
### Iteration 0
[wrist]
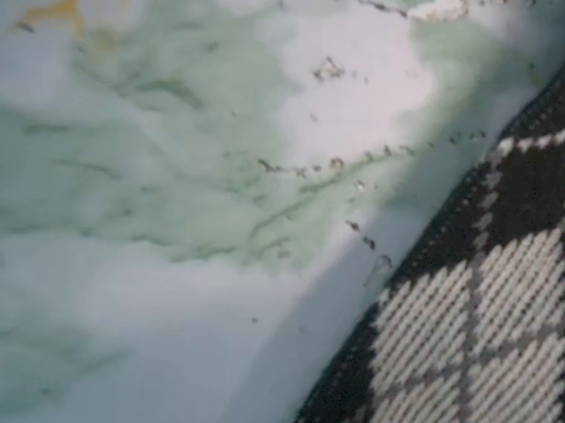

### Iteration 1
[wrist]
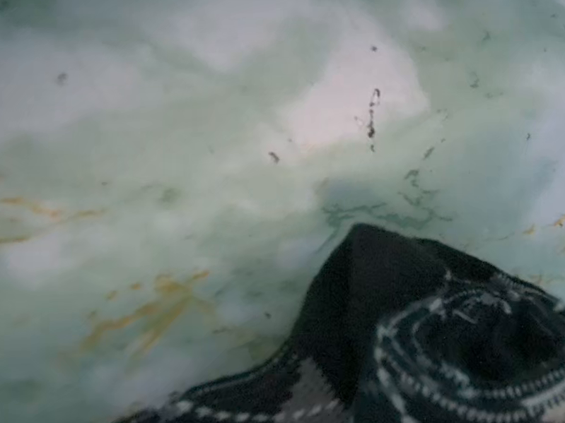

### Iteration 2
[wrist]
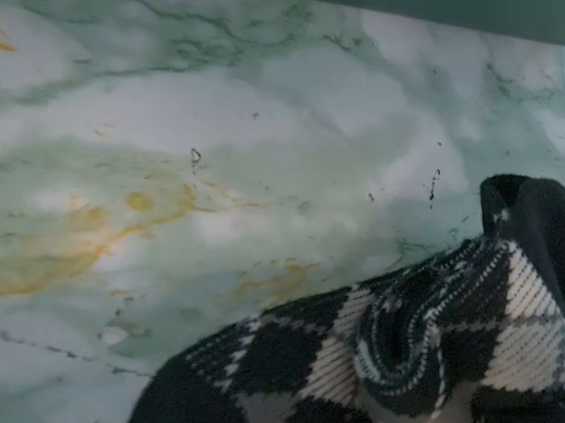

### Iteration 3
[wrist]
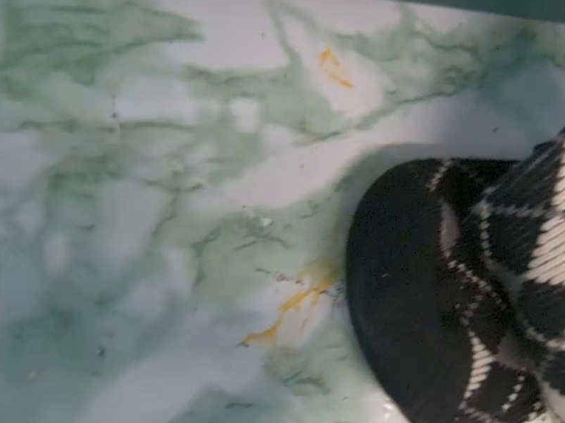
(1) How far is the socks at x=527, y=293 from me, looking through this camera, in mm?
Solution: 105 millimeters
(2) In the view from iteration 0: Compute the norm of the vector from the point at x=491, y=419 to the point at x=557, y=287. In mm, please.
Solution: 24 millimeters
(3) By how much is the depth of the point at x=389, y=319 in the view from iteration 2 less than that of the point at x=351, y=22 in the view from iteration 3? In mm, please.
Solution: 33 millimeters
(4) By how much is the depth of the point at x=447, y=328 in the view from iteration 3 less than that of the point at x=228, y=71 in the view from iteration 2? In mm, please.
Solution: 33 millimeters
